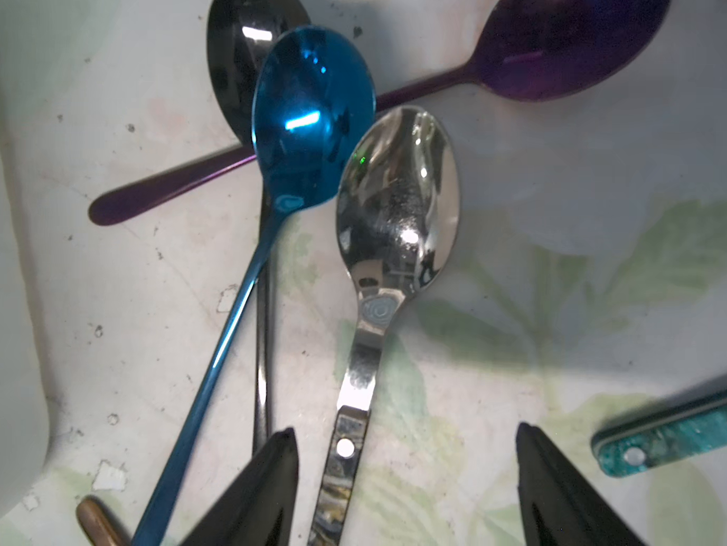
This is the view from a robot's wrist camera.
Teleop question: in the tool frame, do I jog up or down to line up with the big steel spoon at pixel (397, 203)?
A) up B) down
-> A
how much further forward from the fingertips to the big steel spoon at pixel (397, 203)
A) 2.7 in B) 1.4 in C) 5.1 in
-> B
